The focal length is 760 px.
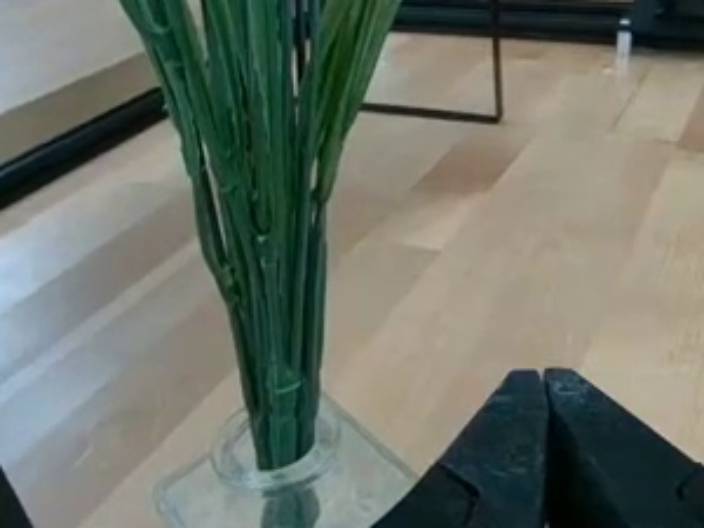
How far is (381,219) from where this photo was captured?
44.4 centimetres

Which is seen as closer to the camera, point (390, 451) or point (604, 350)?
point (390, 451)

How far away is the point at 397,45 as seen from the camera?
0.723m

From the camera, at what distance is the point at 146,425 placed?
32.5 centimetres

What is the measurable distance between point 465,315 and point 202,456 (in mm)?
133

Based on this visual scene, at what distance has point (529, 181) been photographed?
18.12 inches

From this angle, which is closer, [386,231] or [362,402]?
[362,402]

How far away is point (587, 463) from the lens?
0.074 m

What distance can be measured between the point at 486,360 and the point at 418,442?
0.054m

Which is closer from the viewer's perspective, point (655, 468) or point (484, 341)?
point (655, 468)

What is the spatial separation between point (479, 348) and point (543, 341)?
0.093 feet

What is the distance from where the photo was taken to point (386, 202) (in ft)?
1.511

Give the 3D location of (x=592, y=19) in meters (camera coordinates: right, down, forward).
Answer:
(0.219, -0.222, 0.668)

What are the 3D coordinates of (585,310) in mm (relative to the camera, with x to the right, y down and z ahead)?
(110, 22, 344)

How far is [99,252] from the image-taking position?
456 millimetres

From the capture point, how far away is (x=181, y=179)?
525mm

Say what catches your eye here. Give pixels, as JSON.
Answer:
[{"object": "clear vase", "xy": [282, 477]}]

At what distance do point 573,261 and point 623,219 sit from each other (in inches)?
2.07
